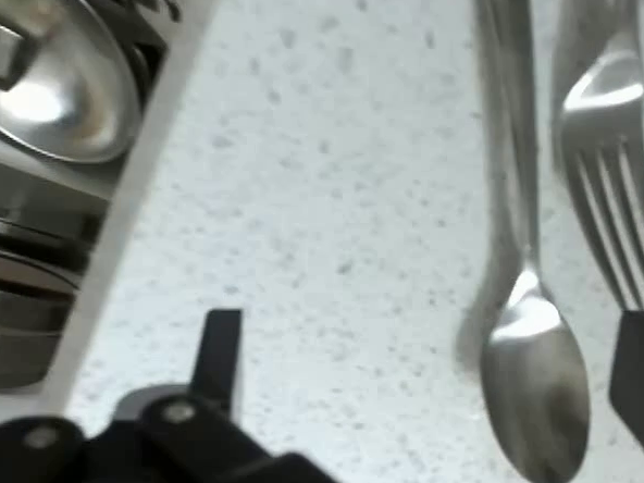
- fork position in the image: (610, 106)
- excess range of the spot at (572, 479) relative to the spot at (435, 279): 4.1cm
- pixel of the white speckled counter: (327, 171)
